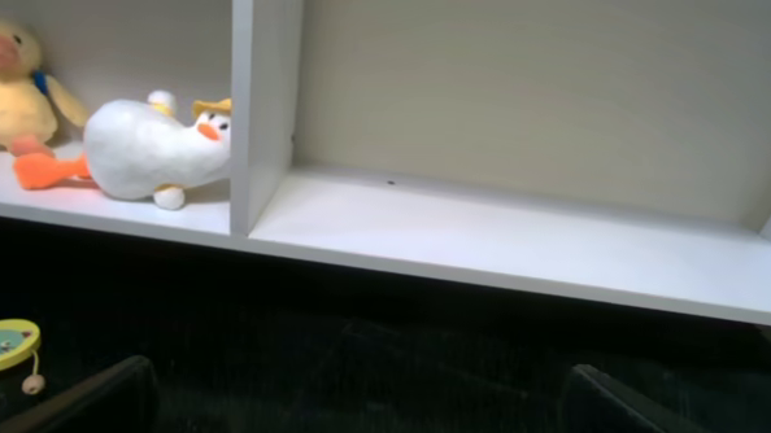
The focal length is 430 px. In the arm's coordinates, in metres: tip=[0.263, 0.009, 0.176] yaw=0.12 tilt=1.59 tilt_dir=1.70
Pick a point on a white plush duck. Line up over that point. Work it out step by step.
White plush duck: at (148, 148)
Going straight down, the gripper lands: below the image
Gap right in the image ≈ -0.159 m
Gap up in the image ≈ 0.229 m
Image right, in the arm's axes = (cos(yaw), sin(yaw)) = (cos(0.12), sin(0.12)) = (0.993, 0.120)
Image up, in the arm's axes = (-sin(yaw), cos(yaw)) = (-0.120, 0.993)
Move = gap right · image right + gap up · image up = -0.159 · (0.993, 0.120) + 0.229 · (-0.120, 0.993) = (-0.185, 0.208) m
Target = tip + move = (0.263, 0.009) + (-0.185, 0.208) = (0.078, 0.217) m
Length of the move = √((-0.185)² + 0.208²) = 0.278 m
Lined up to begin with (within 0.02 m)? 0.278 ≥ 0.02, so no
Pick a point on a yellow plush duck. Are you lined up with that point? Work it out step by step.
Yellow plush duck: at (3, 84)
Going straight down, the gripper lands: below the image
Gap right in the image ≈ -0.318 m
Gap up in the image ≈ 0.304 m
Image right, in the arm's axes = (cos(yaw), sin(yaw)) = (cos(0.12), sin(0.12)) = (0.993, 0.120)
Image up, in the arm's axes = (-sin(yaw), cos(yaw)) = (-0.120, 0.993)
Move = gap right · image right + gap up · image up = -0.318 · (0.993, 0.120) + 0.304 · (-0.120, 0.993) = (-0.352, 0.264) m
Target = tip + move = (0.263, 0.009) + (-0.352, 0.264) = (-0.089, 0.273) m
Length of the move = √((-0.352)² + 0.264²) = 0.440 m
Lined up (within 0.02 m)? 0.440 ≥ 0.02, so no
